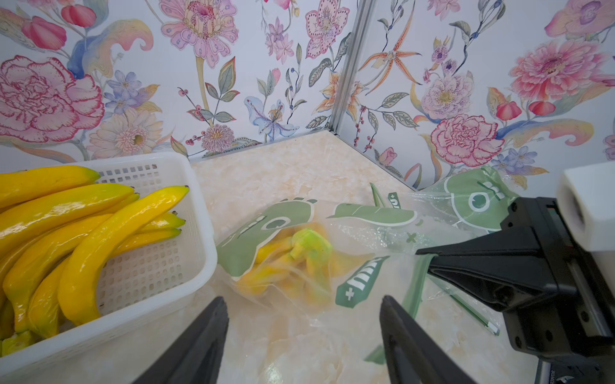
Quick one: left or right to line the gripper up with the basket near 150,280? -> left
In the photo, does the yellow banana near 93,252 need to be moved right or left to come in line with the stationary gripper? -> right
